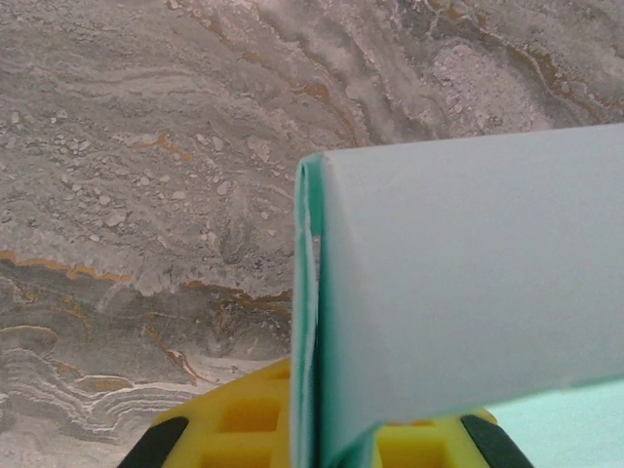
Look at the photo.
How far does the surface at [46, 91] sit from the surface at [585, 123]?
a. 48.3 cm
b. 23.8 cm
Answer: b
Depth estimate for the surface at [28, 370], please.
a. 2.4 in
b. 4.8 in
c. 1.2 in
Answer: b
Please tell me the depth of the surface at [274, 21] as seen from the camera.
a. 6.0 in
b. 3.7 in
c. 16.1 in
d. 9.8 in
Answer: a
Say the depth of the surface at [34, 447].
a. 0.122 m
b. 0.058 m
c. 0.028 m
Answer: a
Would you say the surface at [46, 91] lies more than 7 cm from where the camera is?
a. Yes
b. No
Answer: a
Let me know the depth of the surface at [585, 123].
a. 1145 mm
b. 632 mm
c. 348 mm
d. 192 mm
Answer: d
